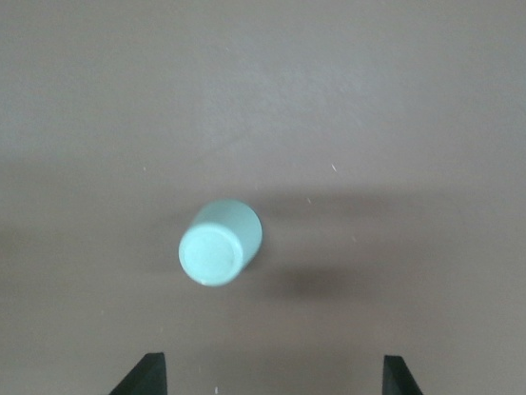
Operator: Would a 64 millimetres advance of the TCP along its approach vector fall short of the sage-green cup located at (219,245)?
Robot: Yes.
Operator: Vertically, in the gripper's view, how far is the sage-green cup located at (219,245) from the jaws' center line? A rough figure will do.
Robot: 29 millimetres up.
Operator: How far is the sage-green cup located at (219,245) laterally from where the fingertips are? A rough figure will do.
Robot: 59 millimetres left.
